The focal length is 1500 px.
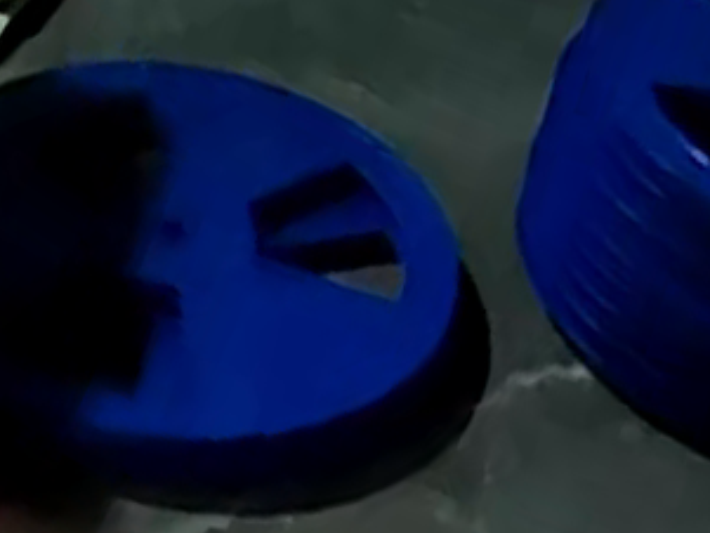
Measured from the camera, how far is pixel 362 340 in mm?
832

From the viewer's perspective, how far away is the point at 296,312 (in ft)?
2.761

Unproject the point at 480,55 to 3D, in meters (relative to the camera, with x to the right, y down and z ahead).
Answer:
(0.093, -0.159, 1.154)

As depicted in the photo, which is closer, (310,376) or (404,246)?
(310,376)

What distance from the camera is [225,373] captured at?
0.800 metres

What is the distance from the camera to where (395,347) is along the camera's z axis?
0.827 m

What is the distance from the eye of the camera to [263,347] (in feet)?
2.696

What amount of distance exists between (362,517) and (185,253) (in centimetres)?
18.9

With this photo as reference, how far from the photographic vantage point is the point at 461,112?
3.747 feet

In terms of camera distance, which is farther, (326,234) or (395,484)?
(326,234)

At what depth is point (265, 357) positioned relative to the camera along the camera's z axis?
81.6 cm

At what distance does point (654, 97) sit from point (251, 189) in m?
0.240

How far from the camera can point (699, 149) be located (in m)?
0.799

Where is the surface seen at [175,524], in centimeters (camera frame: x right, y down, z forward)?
(-8.9, 12.9, 74.7)

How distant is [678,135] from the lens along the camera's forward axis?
2.623 ft

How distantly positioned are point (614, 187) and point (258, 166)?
0.733ft

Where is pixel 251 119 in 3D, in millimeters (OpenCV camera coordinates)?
(-65, -92, 938)

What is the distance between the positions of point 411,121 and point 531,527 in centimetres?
39.7

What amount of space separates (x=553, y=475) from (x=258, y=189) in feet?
0.788

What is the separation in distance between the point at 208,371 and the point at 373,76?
1.250 ft
